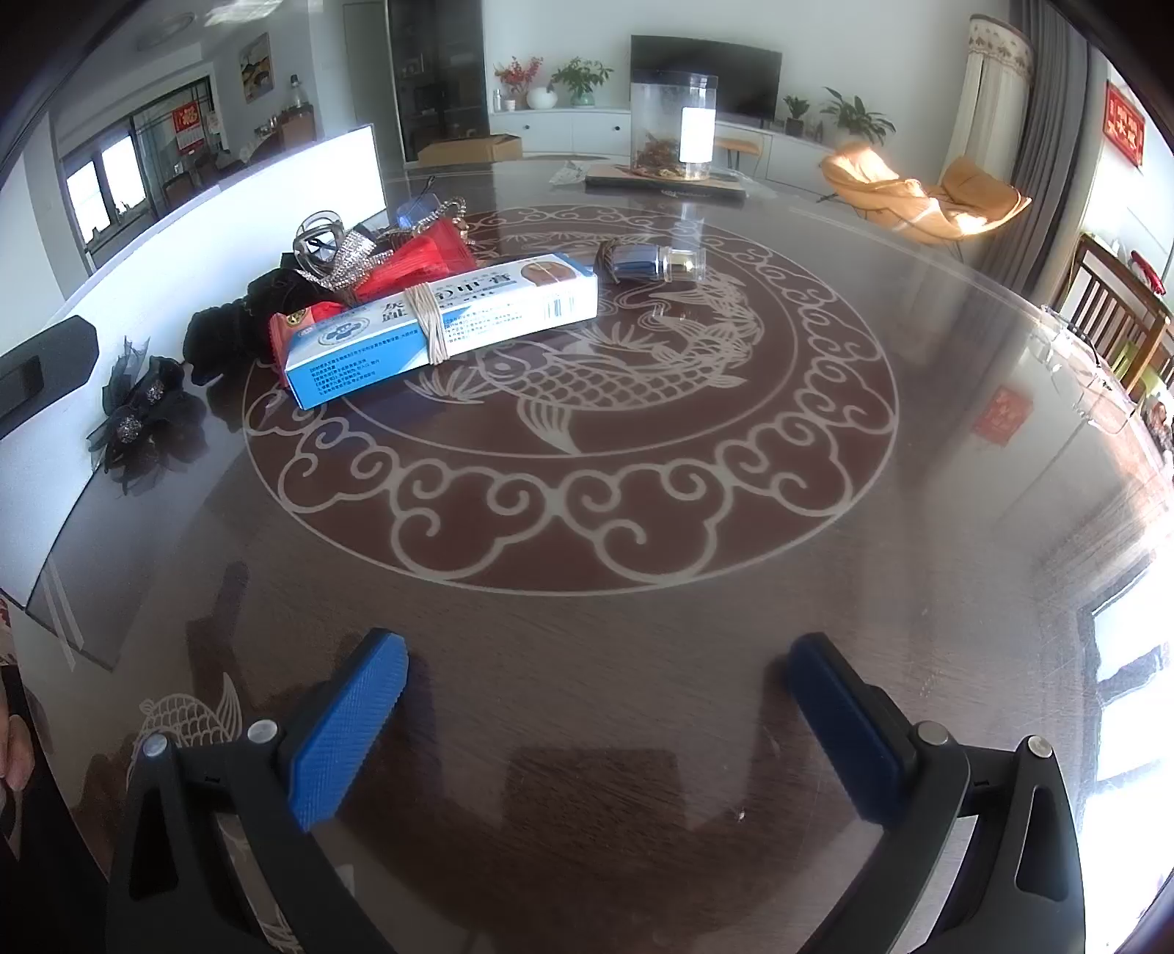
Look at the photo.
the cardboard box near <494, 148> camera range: 81in.
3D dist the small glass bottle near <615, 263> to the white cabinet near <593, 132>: 111in.
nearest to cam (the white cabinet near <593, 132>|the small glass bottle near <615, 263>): The small glass bottle.
